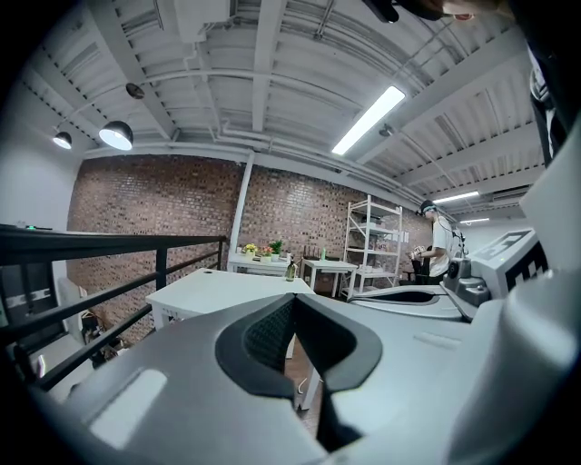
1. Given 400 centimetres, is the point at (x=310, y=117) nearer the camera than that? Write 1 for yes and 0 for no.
1
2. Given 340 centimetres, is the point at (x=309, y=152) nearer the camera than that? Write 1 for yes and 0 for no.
1
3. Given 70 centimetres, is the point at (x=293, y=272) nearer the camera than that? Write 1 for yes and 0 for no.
0
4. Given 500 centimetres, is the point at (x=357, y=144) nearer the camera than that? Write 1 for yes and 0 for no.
1
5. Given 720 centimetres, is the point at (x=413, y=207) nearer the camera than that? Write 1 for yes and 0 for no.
1
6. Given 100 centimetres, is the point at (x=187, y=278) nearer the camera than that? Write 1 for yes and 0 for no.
1
